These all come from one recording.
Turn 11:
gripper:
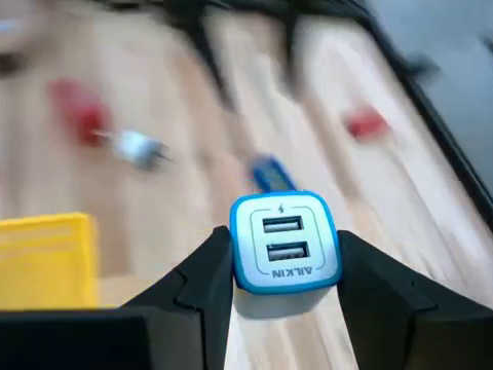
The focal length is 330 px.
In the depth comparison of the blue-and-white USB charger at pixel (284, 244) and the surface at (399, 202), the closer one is the blue-and-white USB charger at pixel (284, 244).
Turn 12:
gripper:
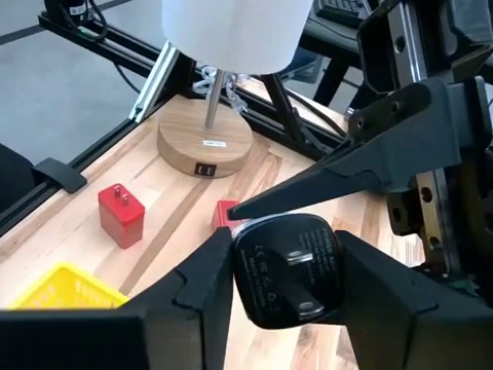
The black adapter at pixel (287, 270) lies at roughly 3.6 inches from the camera.
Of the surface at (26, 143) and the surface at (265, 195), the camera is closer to the surface at (265, 195).
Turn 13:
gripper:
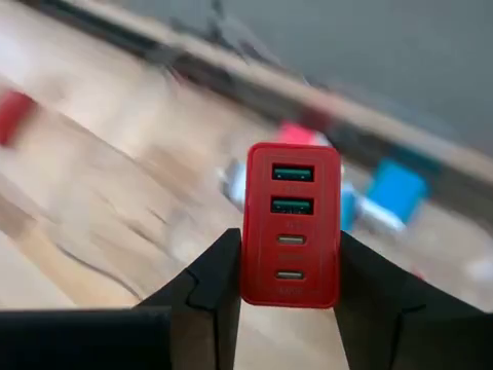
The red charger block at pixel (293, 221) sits 3.6 inches from the camera.
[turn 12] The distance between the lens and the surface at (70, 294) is 11.8 inches.
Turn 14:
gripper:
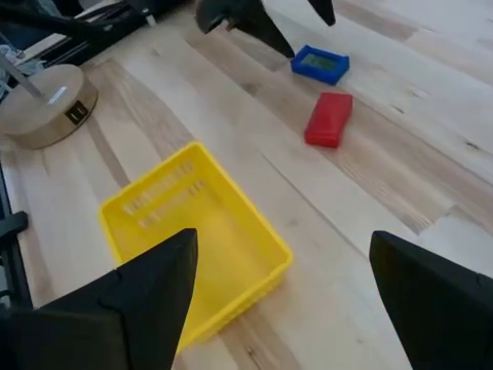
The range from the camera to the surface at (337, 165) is 13.0 inches.
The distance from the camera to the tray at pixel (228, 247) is 12.2 inches.
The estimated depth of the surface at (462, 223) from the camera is 10.5 inches.
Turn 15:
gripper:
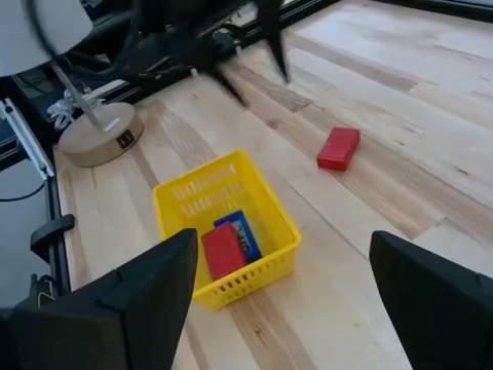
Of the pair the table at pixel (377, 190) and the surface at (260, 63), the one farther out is the surface at (260, 63).
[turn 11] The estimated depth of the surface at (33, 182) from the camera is 13.3 inches.
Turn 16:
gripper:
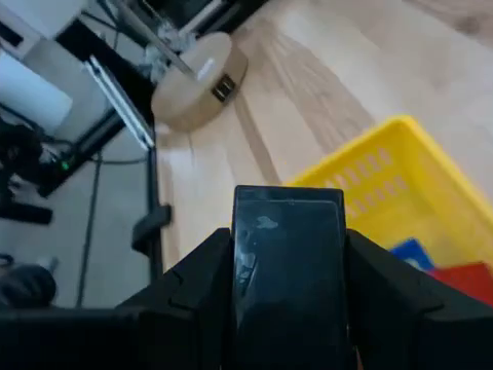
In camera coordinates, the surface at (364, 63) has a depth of 11.8 inches.
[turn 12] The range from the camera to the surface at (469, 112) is 4.5 inches.
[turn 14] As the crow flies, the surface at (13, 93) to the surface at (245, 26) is 14.9 inches.
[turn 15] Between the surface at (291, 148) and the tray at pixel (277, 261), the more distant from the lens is the surface at (291, 148).
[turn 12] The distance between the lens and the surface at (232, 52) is 13.1 inches.
